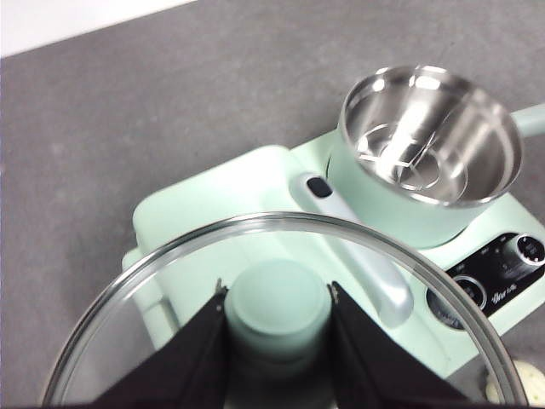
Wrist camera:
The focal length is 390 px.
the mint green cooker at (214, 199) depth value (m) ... 0.346
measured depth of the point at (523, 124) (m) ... 0.379
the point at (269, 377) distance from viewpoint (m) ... 0.103
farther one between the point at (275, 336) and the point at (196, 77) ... point at (196, 77)
